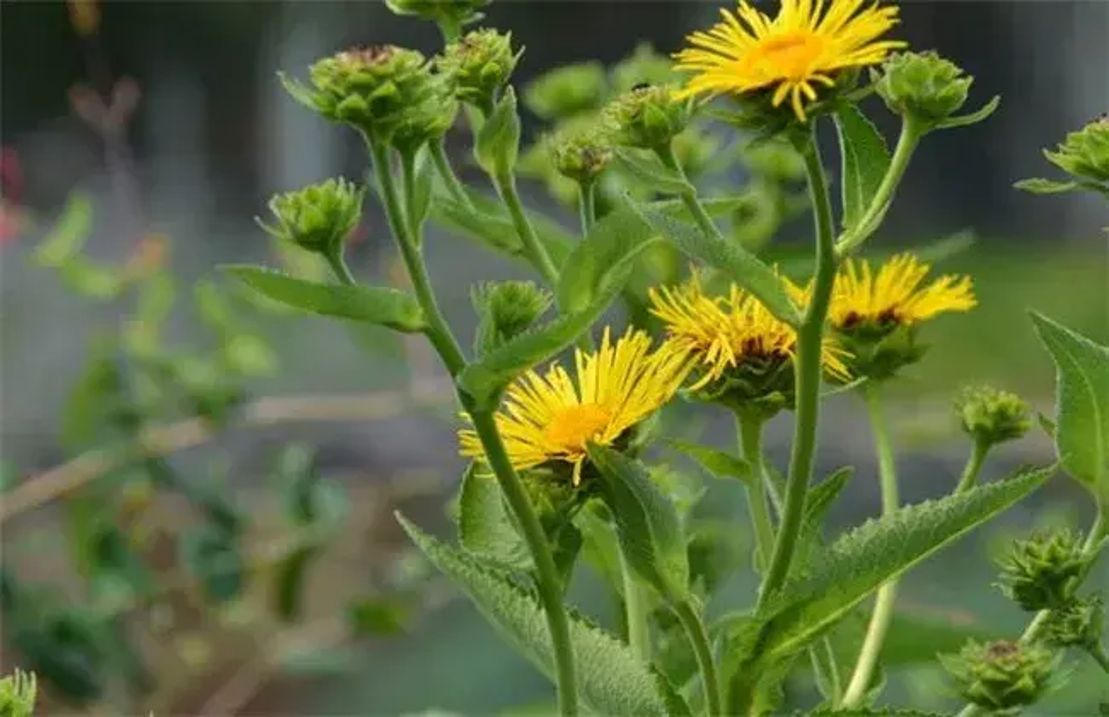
Prompt: Estimate the actual length of the flower center near column 787, row 55. I need it in meters. A rough figure will do. Reply in plain English.
Response: Approximately 0.02 m.

Prompt: Work out how long the blurred leaf near column 336, row 299 is. I need it in meters. A rough figure will do. Reply in plain English.
Response: Maybe 0.06 m.

Prompt: Please, the length of the green bud near column 367, row 87? I need it in meters. A rough figure will do. Reply in plain English.
Response: close to 0.04 m

